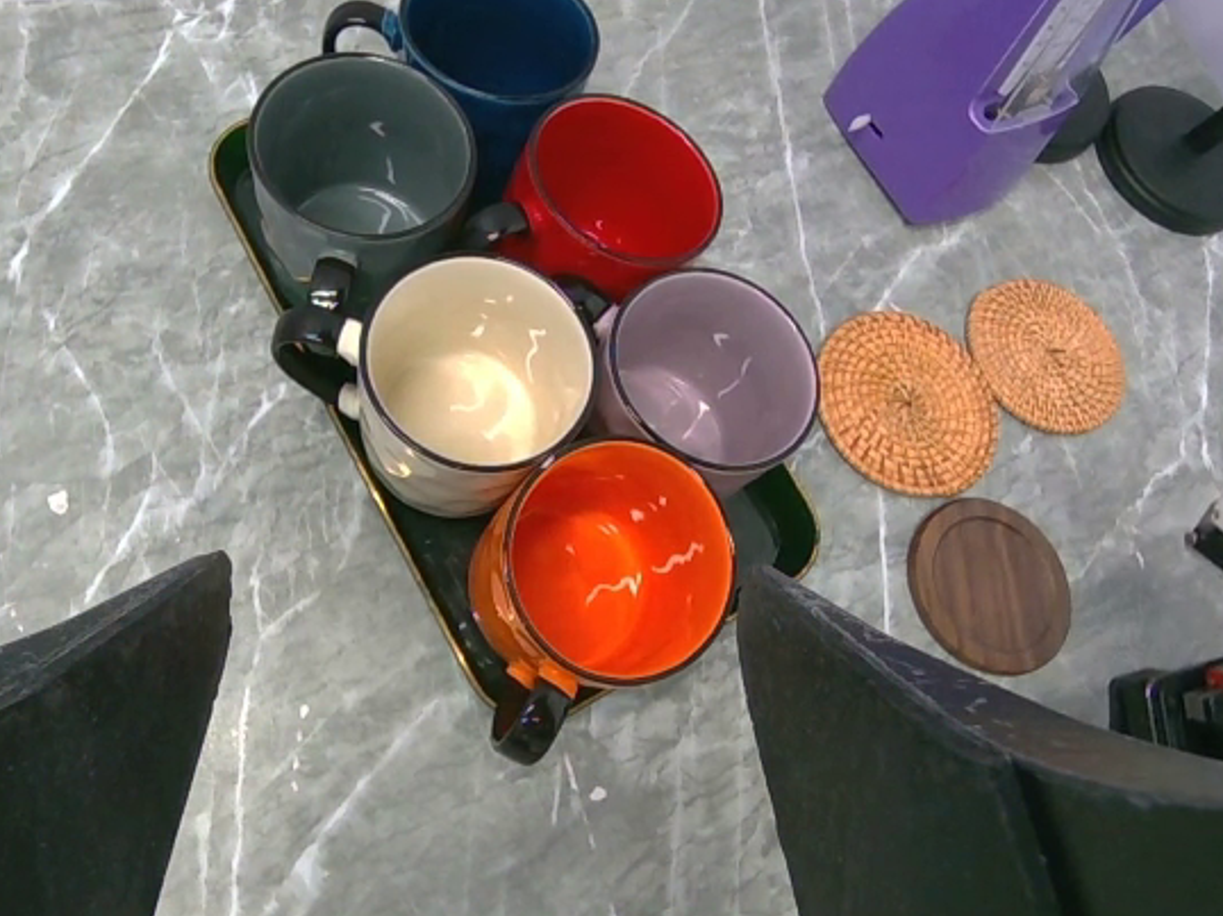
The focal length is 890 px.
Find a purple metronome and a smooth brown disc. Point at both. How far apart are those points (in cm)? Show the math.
Purple metronome: at (958, 89), depth ≈ 46.3 cm
Smooth brown disc: at (987, 578), depth ≈ 44.4 cm
Gap across the image ≈ 25.4 cm
Depth gap = 46.3 - 44.4 = 1.9 cm
Distance = √(gap across the image² + depth gap²) = √(25.4² + 1.9²) = 25.5 cm
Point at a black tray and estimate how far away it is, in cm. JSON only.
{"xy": [771, 517], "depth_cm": 43.0}
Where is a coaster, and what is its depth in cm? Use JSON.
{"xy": [908, 412], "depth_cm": 46.9}
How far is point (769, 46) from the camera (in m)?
0.547
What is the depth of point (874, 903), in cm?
9.1
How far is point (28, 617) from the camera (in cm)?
35.4
